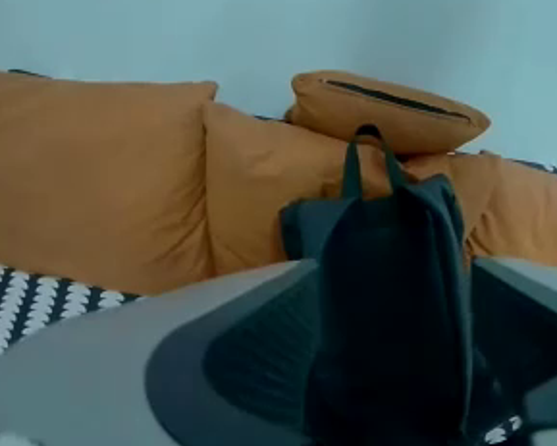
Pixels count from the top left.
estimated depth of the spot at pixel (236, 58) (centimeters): 49
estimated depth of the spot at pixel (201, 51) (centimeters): 48
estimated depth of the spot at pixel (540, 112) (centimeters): 50
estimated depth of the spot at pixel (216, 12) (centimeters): 43
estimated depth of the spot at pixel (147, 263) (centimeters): 52
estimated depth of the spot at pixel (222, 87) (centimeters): 53
